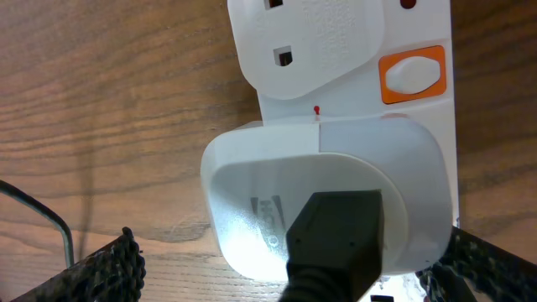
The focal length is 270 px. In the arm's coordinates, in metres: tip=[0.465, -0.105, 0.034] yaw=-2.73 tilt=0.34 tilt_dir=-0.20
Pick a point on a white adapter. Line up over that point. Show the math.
White adapter: pixel (346, 59)
Where the gripper would land: (265, 249)
Error right in the picture ≈ 0.022 m
Error up in the picture ≈ 0.063 m
Picture right, in the arm's axes = (cos(yaw), sin(yaw)) = (cos(-2.73), sin(-2.73)) = (-0.916, -0.400)
Picture up, in the arm's axes = (-sin(yaw), cos(yaw)) = (0.400, -0.916)
Move = error right × picture right + error up × picture up = 0.022 × (-0.916, -0.400) + 0.063 × (0.400, -0.916) = (0.005, -0.067) m
New position = tip + move = (0.465, -0.105) + (0.005, -0.067) = (0.470, -0.172) m
Distance to move = √(0.005² + (-0.067)²) = 0.067 m
Lined up before moving (within 0.02 m)? 0.067 ≥ 0.02, so no
